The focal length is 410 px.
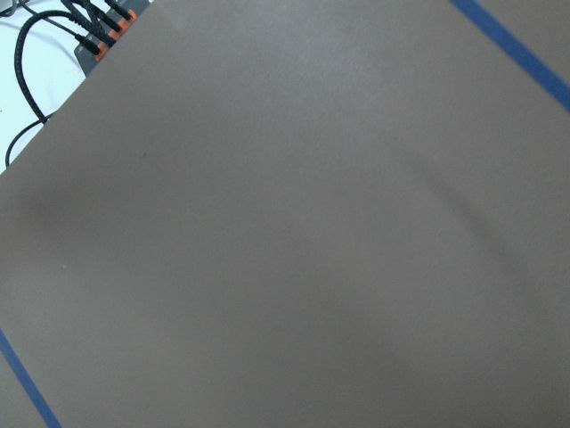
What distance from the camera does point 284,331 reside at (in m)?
0.262

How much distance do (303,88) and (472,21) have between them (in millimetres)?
108

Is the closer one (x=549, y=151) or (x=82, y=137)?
(x=549, y=151)

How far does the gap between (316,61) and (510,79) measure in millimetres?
117

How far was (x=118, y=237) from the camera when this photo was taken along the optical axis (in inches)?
11.79

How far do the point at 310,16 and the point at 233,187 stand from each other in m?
0.124

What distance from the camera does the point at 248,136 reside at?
0.278 m

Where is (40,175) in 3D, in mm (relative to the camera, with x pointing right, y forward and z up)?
(-191, 320, 29)

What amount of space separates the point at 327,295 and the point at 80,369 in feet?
0.632

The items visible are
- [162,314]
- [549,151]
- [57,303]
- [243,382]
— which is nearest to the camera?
[549,151]

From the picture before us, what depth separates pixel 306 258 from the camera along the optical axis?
263 millimetres

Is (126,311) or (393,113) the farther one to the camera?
(126,311)

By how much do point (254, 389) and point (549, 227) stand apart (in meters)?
0.200

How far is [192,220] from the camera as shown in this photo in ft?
0.937

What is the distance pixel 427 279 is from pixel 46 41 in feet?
1.493

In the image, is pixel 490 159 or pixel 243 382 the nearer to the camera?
pixel 490 159

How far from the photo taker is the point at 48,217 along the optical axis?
316mm

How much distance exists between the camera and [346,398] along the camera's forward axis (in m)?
0.247

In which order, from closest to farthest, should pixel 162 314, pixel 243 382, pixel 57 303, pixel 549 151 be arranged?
pixel 549 151 < pixel 243 382 < pixel 162 314 < pixel 57 303

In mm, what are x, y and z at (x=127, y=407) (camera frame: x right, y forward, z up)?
(-111, 289, -137)

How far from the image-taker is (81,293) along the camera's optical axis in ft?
1.000

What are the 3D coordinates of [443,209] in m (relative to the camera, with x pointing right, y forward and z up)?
(0.093, 0.245, 0.002)

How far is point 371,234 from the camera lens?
0.834ft
